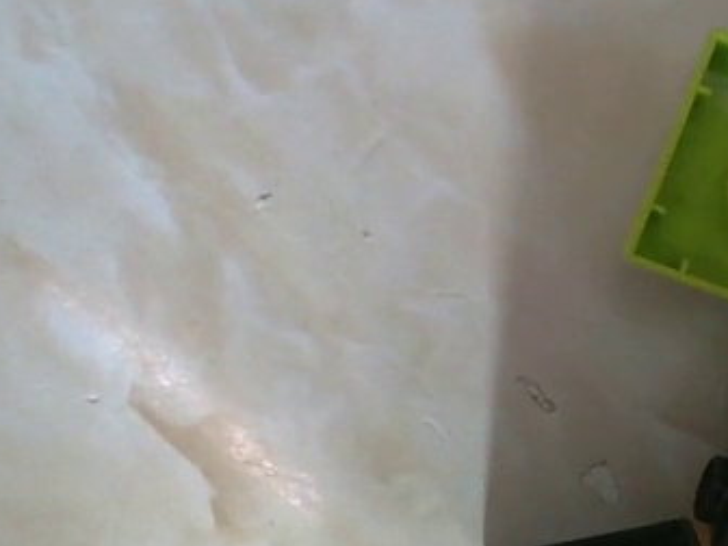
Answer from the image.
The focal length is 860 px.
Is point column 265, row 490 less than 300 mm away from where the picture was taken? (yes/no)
yes
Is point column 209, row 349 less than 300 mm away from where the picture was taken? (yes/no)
yes
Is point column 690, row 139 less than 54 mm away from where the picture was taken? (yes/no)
no
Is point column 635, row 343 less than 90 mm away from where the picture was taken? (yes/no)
no
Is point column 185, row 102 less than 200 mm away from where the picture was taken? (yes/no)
yes
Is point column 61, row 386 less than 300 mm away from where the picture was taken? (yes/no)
yes
